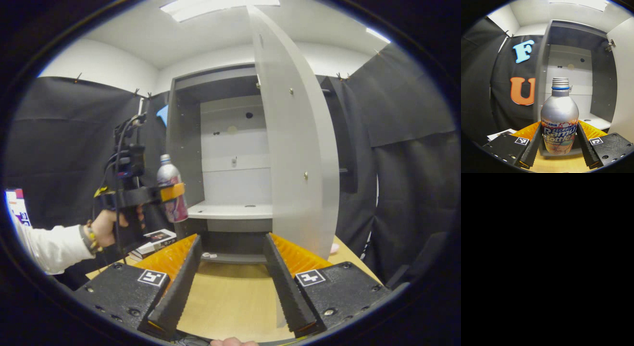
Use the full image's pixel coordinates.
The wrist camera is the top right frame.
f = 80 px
Would the bottle located at [559, 115] be more than 19 cm from the camera in this shot? Return JSON. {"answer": false}
Find the depth of the cabinet located at [598, 96]. Give it in cm. Return JSON. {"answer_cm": 39.7}
Estimate the distance that separates point [609, 131] and the cabinet located at [598, 96]. Give it in cm. Return JSON. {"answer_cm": 25.6}
Report the depth value at point [559, 104]. Give it in cm. Return JSON. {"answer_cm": 9.8}
point [609, 131] vs point [552, 61], which is further away
Return JSON. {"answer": "point [552, 61]"}
